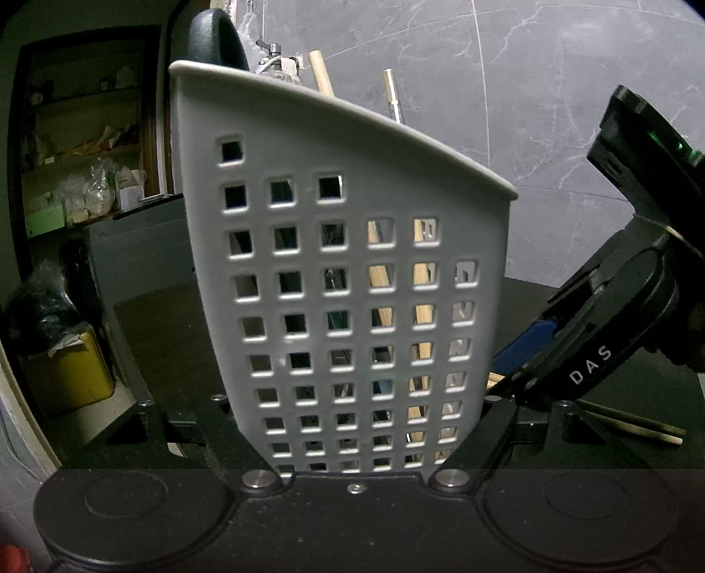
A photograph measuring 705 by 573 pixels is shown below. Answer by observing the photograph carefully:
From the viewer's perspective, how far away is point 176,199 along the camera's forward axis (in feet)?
3.29

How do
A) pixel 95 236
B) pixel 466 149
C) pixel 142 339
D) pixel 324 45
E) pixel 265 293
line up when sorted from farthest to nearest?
pixel 95 236, pixel 324 45, pixel 466 149, pixel 142 339, pixel 265 293

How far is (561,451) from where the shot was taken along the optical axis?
2.47 inches

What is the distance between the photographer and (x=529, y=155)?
0.40m

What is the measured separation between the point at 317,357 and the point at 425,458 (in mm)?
52

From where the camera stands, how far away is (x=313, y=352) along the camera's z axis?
83 mm

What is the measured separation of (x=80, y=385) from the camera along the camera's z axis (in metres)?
1.14

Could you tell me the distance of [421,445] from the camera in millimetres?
98

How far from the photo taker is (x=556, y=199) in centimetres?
39.7

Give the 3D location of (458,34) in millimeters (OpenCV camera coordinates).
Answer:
(173, -452, 390)

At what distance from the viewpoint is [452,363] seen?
0.287ft

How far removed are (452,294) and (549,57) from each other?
19.70 inches

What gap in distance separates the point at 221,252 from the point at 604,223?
486 millimetres

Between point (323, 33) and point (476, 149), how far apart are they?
470 millimetres

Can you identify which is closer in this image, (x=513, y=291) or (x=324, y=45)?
(x=513, y=291)

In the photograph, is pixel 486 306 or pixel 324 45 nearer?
pixel 486 306

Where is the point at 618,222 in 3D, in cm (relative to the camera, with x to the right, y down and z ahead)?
(36.7, -11.7, 33.8)

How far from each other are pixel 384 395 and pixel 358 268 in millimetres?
37

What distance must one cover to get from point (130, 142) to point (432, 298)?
6.871 ft

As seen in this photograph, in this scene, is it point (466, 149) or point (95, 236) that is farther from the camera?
point (95, 236)

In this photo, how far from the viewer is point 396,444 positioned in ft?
0.32

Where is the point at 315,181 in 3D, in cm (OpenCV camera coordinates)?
(-0.8, -2.7, 6.7)

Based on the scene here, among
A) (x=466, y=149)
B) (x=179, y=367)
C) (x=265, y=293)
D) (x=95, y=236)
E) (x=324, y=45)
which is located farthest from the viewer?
(x=95, y=236)
